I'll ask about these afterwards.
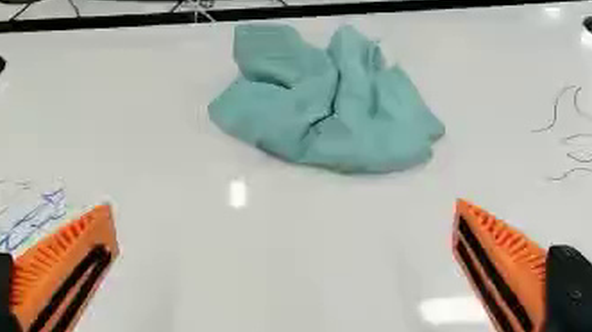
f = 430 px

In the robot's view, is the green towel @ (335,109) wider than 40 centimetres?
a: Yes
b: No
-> b: No
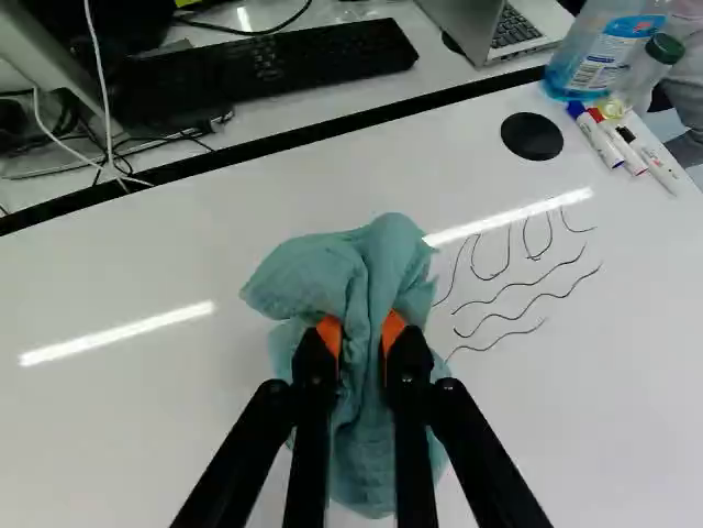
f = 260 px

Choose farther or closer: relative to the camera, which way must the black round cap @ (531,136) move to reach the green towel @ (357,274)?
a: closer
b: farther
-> a: closer
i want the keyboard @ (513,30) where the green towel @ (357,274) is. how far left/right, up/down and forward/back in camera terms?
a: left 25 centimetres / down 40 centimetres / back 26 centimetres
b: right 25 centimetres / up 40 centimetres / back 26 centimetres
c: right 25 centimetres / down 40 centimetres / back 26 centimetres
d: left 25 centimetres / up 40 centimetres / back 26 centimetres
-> a: left 25 centimetres / down 40 centimetres / back 26 centimetres
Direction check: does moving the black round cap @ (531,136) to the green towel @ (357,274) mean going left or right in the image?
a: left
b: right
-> a: left
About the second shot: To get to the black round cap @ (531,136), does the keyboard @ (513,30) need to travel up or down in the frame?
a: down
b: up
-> a: down
